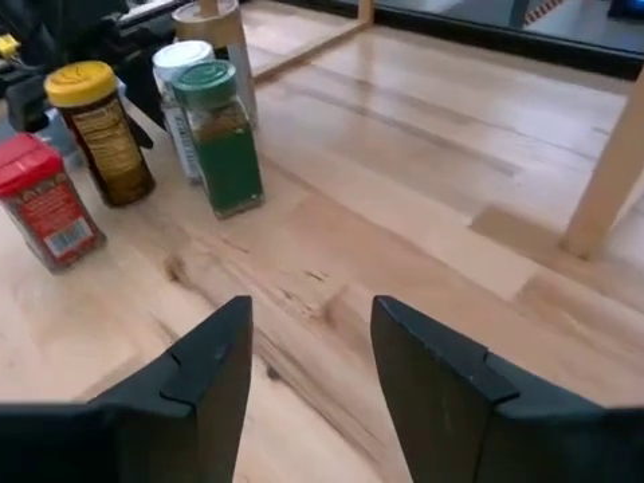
A sideways reach starts at the yellow-lidded jar seen at <81, 86> and ends at the green-lid jar seen at <205, 87>. Which image direction is that, left or right?
Answer:
Right.
To push the green-lid jar seen at <205, 87> away from the yellow-lidded jar seen at <81, 86>, should I put my hand on the right or left side of the green-lid jar seen at <205, 87>, as seen from the camera?
Answer:
Left.
